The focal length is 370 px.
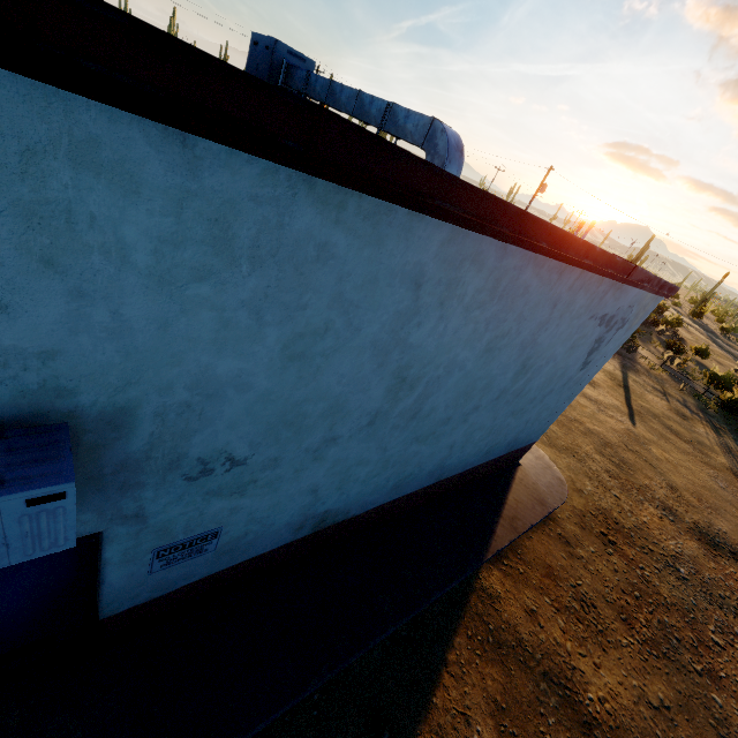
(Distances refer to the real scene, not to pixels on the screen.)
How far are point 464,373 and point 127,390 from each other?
10.7ft

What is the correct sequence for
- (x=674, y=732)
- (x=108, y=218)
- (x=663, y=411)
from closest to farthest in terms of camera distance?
(x=108, y=218), (x=674, y=732), (x=663, y=411)

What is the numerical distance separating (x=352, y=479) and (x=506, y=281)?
2743 millimetres

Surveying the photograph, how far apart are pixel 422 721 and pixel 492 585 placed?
7.90 feet

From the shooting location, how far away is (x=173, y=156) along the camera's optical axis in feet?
4.76

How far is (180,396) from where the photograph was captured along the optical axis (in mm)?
2207

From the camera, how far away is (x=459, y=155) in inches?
210

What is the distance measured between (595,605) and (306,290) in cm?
792

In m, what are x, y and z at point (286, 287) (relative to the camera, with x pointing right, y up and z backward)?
(-0.48, 0.47, -2.14)

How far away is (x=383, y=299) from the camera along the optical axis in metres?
2.66

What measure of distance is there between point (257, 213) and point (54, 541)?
1887 millimetres

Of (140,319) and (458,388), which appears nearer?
(140,319)

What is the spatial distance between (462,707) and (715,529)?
10.7m

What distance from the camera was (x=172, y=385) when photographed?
213 cm

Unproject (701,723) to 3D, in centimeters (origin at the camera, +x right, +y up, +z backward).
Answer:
(509, -543, -565)

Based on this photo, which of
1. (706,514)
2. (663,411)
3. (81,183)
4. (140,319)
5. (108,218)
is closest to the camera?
(81,183)

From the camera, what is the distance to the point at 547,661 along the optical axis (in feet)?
17.9

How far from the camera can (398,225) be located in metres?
2.30

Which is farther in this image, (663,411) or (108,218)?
(663,411)

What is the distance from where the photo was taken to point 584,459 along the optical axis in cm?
1089

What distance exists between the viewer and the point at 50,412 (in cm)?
183

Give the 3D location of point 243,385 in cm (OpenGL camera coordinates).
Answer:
(-83, -11, -244)

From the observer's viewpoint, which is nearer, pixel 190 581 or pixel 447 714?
pixel 190 581
